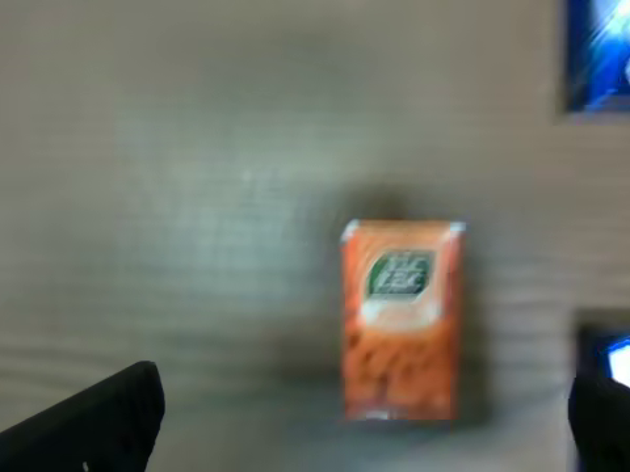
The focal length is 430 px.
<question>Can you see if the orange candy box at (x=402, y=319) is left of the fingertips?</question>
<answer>No</answer>
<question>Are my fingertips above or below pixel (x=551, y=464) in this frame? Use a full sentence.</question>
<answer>In the frame, the fingertips are above pixel (x=551, y=464).</answer>
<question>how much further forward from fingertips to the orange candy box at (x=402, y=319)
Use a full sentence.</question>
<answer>Along the tool axis, the orange candy box at (x=402, y=319) sits beyond the tool tip by 30 mm.</answer>
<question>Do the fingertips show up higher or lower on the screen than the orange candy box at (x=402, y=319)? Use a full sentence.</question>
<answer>The fingertips are lower in the picture.</answer>
